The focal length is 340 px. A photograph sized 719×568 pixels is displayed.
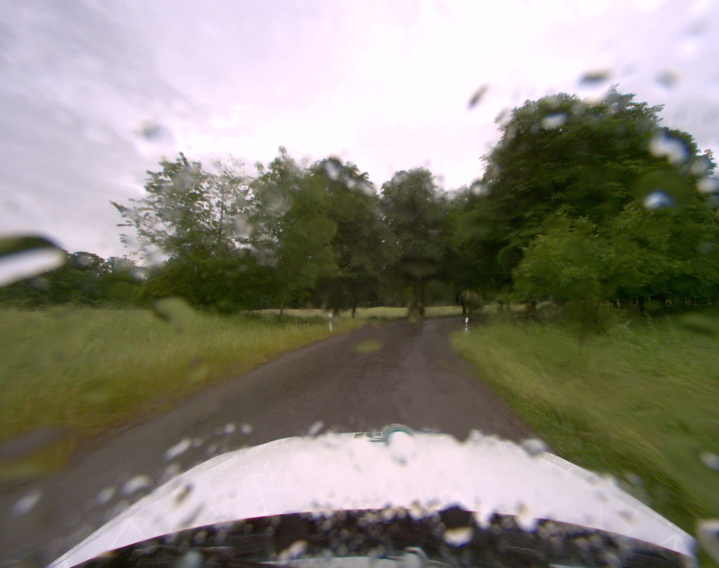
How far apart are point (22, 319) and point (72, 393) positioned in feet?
9.04

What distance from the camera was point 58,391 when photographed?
4342mm

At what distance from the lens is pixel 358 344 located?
43.4ft

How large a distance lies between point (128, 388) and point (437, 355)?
818 centimetres

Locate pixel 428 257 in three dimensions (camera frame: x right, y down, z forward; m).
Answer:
(6.99, -2.58, 33.40)

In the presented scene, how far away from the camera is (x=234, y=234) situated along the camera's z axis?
17717mm

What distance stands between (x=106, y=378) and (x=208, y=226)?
44.7ft

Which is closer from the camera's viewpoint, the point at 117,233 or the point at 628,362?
the point at 628,362

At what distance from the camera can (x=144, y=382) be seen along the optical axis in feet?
18.7

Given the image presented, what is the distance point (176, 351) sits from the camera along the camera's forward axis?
7041mm

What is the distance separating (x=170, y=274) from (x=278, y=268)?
484cm

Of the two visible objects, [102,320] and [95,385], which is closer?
[95,385]

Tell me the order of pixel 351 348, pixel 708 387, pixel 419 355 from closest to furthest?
pixel 708 387 → pixel 419 355 → pixel 351 348

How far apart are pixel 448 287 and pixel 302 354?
41.2 meters

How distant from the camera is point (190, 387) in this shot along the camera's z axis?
248 inches

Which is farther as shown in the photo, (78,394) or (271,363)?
(271,363)

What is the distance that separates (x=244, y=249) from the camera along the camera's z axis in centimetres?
2069

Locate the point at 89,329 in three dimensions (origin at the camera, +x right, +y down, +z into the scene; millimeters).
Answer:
(-5737, 973, 7420)

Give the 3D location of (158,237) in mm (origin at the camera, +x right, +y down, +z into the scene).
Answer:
(-9961, -2248, 17477)

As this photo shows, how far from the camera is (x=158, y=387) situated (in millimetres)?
5794

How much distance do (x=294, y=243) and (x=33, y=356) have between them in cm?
1211

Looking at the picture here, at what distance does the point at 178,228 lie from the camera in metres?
15.7

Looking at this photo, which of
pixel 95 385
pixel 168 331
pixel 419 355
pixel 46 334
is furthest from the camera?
pixel 419 355
